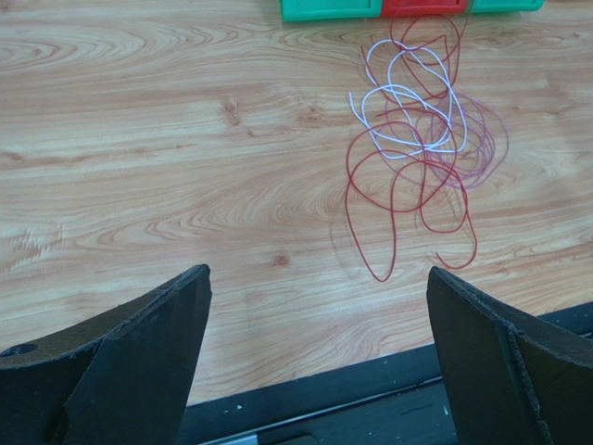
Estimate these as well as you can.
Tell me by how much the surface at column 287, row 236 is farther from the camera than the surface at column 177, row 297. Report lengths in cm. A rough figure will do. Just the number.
30
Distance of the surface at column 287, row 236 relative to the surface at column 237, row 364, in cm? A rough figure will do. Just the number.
13
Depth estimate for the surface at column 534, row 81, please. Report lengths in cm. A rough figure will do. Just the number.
53
